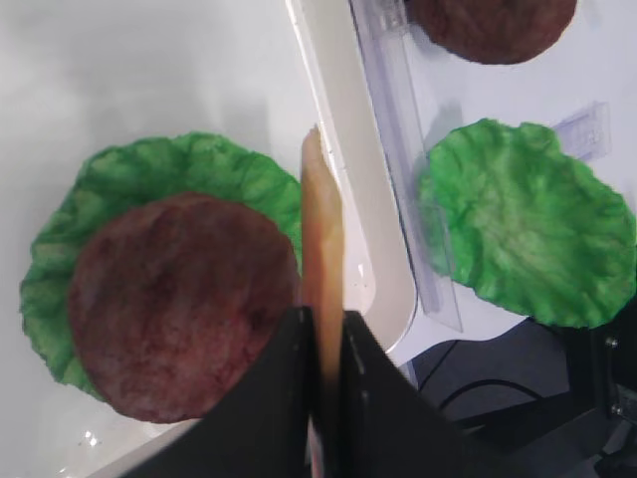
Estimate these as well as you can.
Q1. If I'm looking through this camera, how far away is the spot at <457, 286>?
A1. Approximately 30.3 centimetres

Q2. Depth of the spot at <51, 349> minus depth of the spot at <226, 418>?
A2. Approximately 10.9 centimetres

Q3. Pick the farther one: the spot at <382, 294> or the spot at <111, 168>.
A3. The spot at <382, 294>

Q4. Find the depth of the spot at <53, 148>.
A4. Approximately 18.7 centimetres

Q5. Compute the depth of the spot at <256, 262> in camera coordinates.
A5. Approximately 18.5 centimetres

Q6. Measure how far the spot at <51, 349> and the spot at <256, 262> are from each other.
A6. Approximately 8.1 centimetres

